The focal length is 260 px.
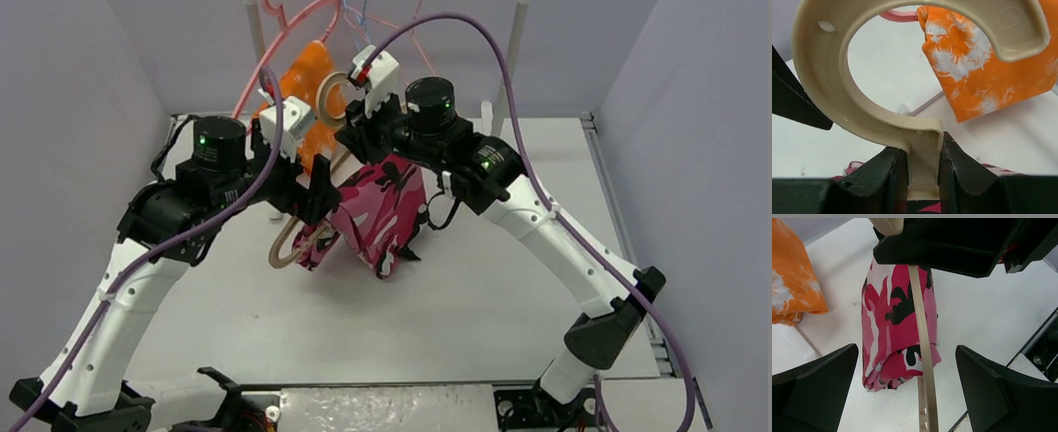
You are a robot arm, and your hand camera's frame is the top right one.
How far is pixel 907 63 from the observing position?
0.657m

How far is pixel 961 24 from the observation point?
1.104ft

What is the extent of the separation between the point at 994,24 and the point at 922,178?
78 millimetres

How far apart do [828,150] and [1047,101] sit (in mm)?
504

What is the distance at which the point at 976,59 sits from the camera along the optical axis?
0.377 meters

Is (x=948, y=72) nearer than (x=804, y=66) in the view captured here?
No

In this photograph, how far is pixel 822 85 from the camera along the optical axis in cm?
9.3

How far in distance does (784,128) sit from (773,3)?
275 millimetres

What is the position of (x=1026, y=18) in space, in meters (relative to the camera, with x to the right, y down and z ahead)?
(0.033, -0.026, 0.075)

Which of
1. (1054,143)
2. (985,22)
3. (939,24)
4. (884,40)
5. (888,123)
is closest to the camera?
(985,22)

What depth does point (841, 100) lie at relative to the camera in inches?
3.77

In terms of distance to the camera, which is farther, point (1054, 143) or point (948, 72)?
point (1054, 143)

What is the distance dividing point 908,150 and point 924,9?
0.263 m

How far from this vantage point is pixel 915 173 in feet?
0.403

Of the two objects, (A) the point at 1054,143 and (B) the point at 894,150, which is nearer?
(B) the point at 894,150

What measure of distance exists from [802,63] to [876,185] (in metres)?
0.046

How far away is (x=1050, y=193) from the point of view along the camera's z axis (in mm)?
32

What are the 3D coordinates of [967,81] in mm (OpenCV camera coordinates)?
(82, -40, 403)

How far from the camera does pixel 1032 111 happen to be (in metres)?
0.590

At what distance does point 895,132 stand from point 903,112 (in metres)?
0.466

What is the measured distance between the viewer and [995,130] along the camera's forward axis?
57.0cm

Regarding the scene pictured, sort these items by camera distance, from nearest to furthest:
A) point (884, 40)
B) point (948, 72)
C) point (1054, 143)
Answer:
point (948, 72) < point (1054, 143) < point (884, 40)

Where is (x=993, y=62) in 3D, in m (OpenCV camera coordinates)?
(0.121, -0.070, 0.397)
